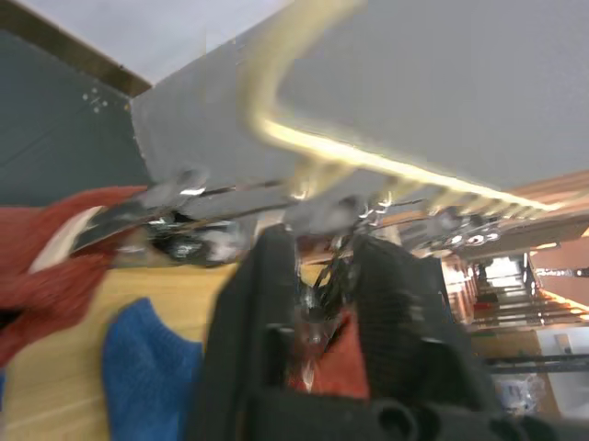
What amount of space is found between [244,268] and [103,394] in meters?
0.26

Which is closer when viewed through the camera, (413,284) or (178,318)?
(413,284)

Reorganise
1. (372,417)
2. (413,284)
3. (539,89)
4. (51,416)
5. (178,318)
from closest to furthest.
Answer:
(372,417) < (413,284) < (51,416) < (178,318) < (539,89)

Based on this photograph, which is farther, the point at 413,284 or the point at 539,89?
the point at 539,89

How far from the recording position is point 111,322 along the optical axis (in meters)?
0.29

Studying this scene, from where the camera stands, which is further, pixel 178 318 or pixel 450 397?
pixel 178 318

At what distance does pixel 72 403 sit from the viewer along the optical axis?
0.818 feet

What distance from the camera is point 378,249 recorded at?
87 mm

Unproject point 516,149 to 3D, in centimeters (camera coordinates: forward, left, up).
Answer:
(45.8, -29.4, 8.9)

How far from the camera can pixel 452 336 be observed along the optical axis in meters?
0.07

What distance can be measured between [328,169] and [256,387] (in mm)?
56

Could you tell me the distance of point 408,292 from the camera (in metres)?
0.07

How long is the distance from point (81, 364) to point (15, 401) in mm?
42

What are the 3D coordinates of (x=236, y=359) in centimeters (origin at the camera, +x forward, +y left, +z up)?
(6.5, 0.9, -2.5)

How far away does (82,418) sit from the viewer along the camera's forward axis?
25.1 centimetres

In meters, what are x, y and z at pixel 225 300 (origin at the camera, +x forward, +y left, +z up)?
(0.071, 0.013, -0.016)

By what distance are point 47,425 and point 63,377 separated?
30mm

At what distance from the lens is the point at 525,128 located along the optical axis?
46.2 centimetres

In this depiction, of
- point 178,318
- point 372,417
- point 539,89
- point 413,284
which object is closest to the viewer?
point 372,417

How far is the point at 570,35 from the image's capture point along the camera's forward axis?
0.48 m

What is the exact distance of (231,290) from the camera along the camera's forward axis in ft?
0.24

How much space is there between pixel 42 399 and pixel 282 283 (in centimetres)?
25.5

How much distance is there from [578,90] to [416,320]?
0.53 metres
